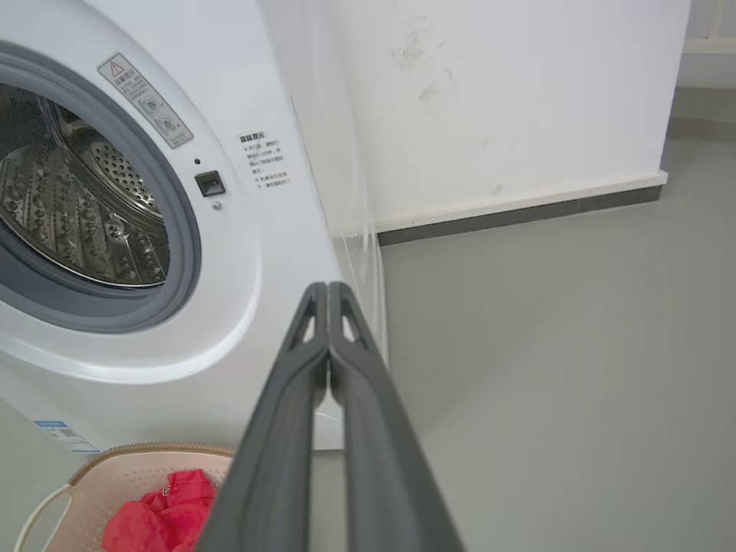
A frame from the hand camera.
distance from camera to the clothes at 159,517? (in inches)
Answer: 18.8 in
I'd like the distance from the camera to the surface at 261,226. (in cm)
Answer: 34.6 cm
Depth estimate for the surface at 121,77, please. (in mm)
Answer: 283 mm
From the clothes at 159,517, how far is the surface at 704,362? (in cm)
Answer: 85.2 cm
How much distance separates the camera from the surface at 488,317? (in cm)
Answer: 80.9 cm
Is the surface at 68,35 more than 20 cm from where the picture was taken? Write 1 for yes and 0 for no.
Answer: 1
